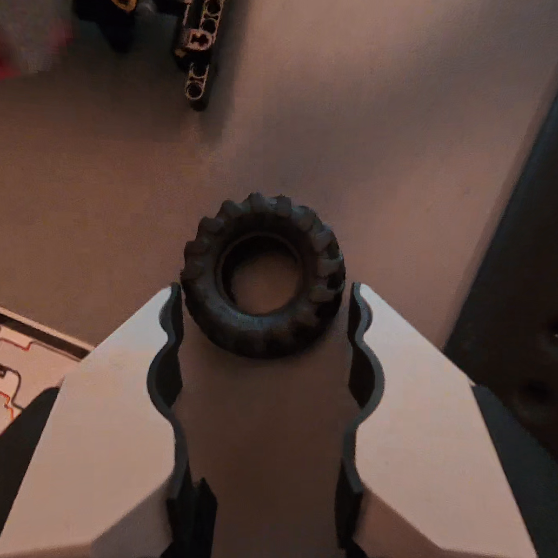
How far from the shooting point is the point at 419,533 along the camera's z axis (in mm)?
59

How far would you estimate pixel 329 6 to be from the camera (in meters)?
0.189

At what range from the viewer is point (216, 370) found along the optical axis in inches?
6.40

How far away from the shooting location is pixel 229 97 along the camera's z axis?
0.185 m

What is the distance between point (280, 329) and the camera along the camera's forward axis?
139 mm

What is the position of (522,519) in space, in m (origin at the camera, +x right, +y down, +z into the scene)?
(0.037, 0.037, 0.062)

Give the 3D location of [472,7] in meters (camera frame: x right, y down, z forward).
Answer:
(0.073, -0.099, 0.183)

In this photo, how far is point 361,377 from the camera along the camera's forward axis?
103 millimetres

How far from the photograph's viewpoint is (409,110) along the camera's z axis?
177 mm

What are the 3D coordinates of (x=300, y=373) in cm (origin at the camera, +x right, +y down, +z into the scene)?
(0.8, 3.8, 16.0)

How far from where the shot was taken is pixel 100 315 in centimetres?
17.1

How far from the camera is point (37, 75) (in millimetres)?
195
